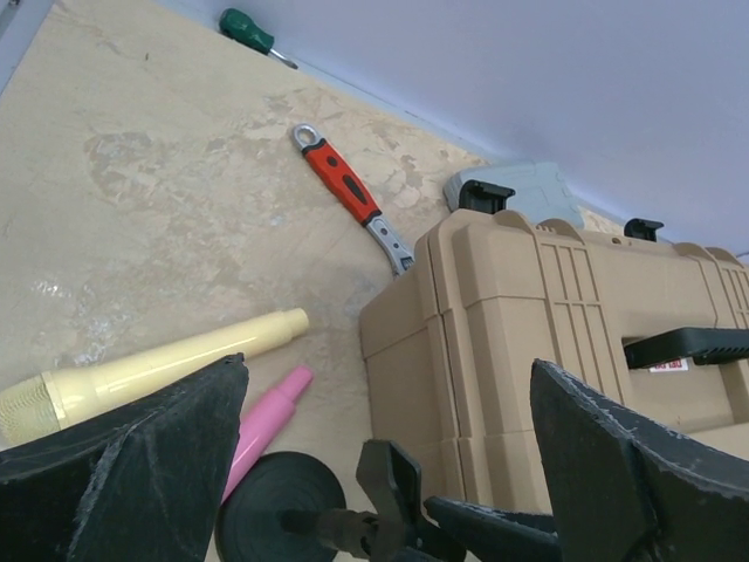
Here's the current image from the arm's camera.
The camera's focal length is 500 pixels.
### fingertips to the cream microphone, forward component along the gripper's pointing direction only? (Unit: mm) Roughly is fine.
90mm or so.

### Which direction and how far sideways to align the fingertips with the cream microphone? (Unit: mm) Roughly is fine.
229mm left or so.

